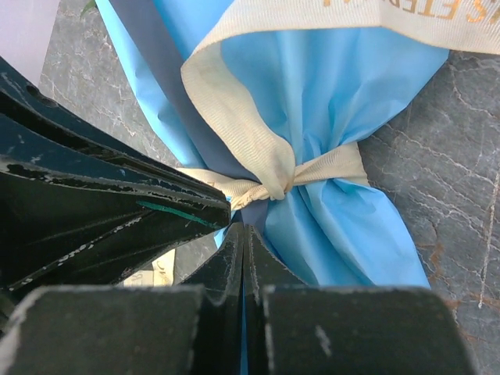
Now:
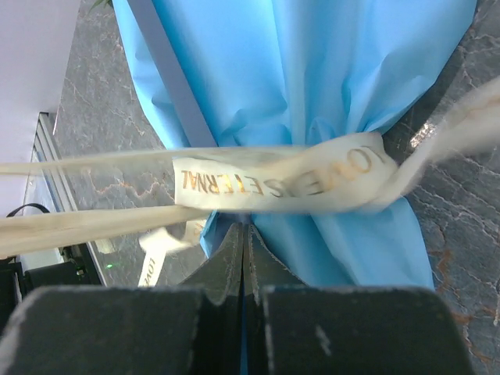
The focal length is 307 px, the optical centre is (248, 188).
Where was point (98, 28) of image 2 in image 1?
[83, 25]
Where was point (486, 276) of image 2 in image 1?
[472, 265]
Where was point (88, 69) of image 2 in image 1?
[70, 66]
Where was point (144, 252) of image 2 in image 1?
hidden
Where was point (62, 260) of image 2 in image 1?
hidden
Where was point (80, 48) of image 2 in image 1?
[60, 43]
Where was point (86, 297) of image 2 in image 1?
on the gripper
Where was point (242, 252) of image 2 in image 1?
on the gripper
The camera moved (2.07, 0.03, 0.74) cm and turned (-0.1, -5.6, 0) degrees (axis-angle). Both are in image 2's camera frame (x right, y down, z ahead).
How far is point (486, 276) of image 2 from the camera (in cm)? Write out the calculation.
Match in image 1: (472, 265)
Lens distortion: small
With the camera's turn undone = (472, 265) rotated by (0.1, 5.6, 0) degrees = (522, 271)
Disparity in x = 522 - 486 = 36 px
Pixels from centre = 522 - 248 = 274 px
Depth = (focal length * move right - pixels from centre * move ahead) / disparity = (307 * 2.07 - 274 * 0.74) / 36 = (635.49 - 202.76) / 36 = 432.73 / 36 = 12.0 cm
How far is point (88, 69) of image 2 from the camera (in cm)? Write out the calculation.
Match in image 1: (70, 66)
Lens distortion: small
With the camera's turn undone = (70, 66) rotated by (0.1, 5.6, 0) degrees = (108, 71)
Disparity in x = 108 - 88 = 20 px
Pixels from centre = 108 - 248 = -140 px
Depth = (focal length * move right - pixels from centre * move ahead) / disparity = (307 * 2.07 - (-140) * 0.74) / 20 = (635.49 - (-103.6)) / 20 = 739.09 / 20 = 37.0 cm
